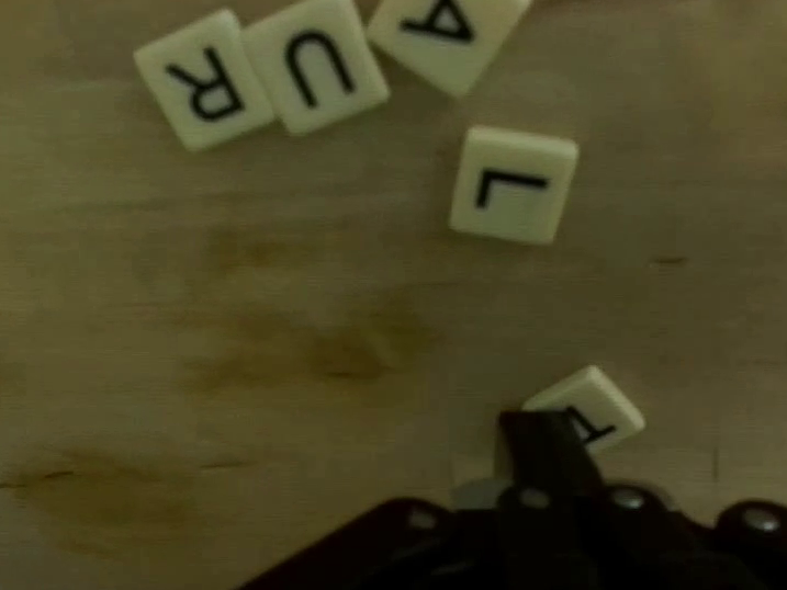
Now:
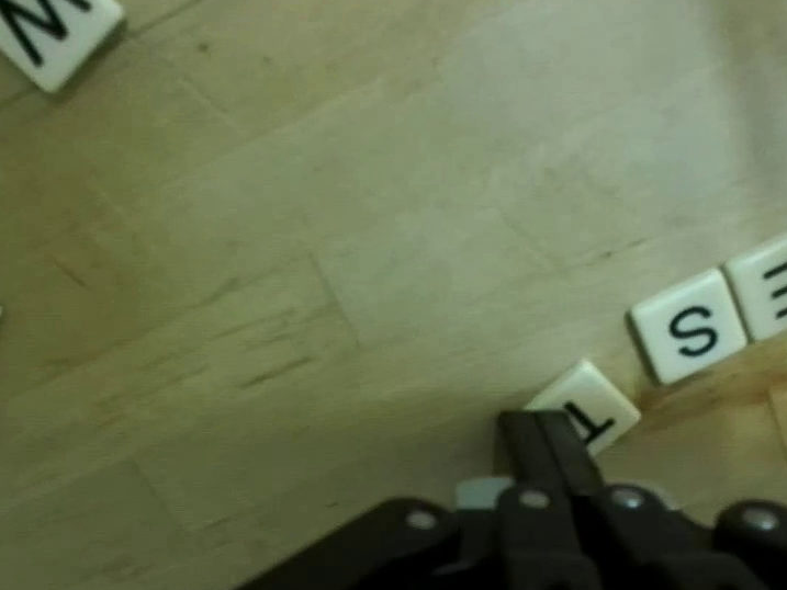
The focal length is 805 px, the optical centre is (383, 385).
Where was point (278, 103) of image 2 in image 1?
out of view
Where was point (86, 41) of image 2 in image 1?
out of view
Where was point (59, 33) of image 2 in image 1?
out of view
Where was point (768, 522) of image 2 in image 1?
on the gripper
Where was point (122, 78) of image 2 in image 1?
out of view
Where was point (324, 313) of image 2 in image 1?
out of view
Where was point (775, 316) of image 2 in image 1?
out of view
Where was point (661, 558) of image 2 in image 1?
on the gripper
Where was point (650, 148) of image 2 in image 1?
out of view
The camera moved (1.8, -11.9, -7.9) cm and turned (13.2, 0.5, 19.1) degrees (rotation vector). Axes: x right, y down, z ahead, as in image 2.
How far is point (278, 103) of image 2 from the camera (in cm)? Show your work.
In image 1: out of view, so can't triangulate
Depth by eye ≈ 14.1 cm
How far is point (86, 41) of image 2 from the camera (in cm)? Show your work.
In image 1: out of view, so can't triangulate
Depth by eye ≈ 13.0 cm
